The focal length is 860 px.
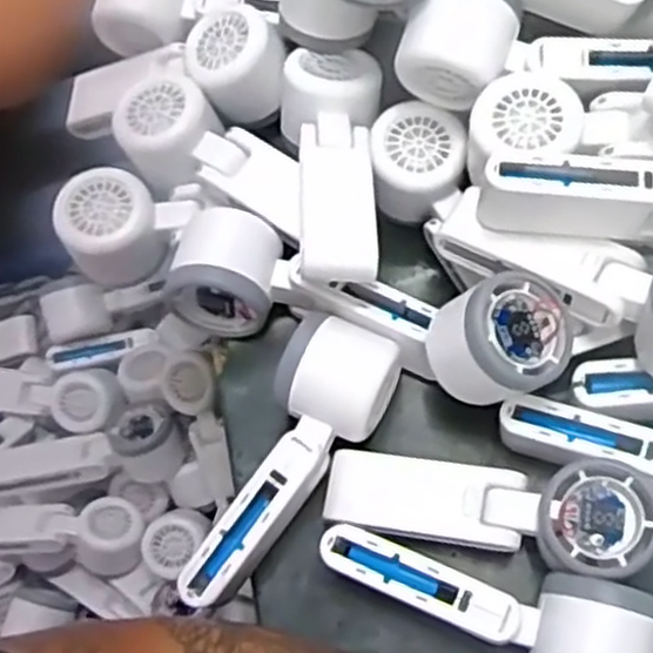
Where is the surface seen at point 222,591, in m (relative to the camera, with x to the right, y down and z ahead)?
(-0.052, 0.132, 0.425)

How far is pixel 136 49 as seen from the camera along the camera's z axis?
0.57 m

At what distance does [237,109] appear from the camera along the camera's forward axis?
52.8 centimetres

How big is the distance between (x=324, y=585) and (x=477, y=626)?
9.1cm

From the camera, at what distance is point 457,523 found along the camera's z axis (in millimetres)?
431

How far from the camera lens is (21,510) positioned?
79.1 centimetres

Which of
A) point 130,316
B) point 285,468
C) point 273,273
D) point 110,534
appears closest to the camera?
point 285,468

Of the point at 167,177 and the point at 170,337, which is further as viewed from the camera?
the point at 170,337

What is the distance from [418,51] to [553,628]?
0.30 metres

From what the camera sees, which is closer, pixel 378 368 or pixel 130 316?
pixel 378 368

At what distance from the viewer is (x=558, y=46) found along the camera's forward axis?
1.472 feet

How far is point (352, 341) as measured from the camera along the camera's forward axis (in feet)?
1.47

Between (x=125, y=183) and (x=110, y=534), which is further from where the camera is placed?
(x=110, y=534)

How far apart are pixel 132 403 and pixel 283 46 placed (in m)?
0.38

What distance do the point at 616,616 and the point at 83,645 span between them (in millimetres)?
236

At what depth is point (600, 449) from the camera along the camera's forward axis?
42.5 cm

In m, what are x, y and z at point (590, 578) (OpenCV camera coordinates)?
(0.125, 0.119, 0.395)

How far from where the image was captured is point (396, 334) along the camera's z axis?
0.46m

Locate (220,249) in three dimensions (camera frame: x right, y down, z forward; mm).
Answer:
(-59, -43, 486)

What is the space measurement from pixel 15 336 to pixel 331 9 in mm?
498

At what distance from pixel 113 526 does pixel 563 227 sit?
504 mm

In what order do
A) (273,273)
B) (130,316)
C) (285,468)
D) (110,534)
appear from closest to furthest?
(285,468), (273,273), (110,534), (130,316)

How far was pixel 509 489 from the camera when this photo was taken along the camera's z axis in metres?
0.43
